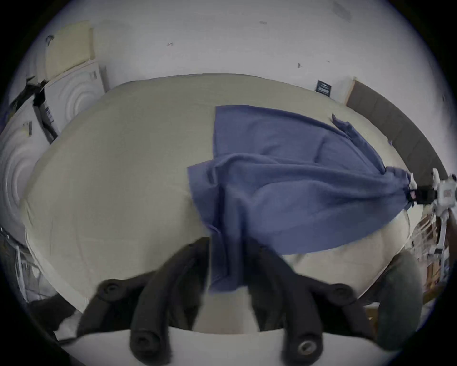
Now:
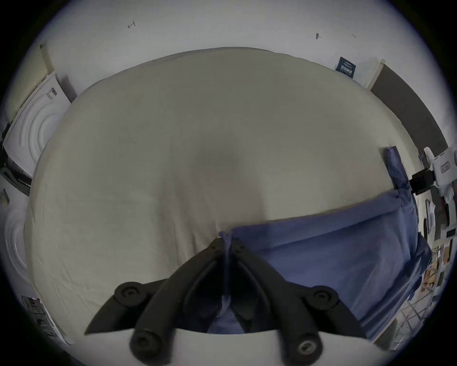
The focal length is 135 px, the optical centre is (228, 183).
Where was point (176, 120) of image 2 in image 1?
[220, 94]
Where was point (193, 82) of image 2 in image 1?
[222, 85]
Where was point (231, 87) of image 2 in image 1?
[244, 89]
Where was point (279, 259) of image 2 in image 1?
[276, 127]
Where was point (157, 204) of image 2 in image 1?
[218, 109]
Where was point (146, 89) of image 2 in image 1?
[192, 85]
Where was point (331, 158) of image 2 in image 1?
[297, 112]
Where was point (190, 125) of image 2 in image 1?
[228, 96]
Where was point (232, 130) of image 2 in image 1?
[248, 99]
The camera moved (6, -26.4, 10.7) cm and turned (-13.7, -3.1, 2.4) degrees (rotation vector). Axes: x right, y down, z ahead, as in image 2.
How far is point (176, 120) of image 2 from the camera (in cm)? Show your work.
Match in image 1: (220, 94)
Lens distortion: too large to triangulate
Depth by eye ≈ 18.9 cm
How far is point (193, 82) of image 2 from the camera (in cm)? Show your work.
Match in image 1: (222, 85)
Lens distortion: too large to triangulate
Depth by eye ≈ 24.4 cm
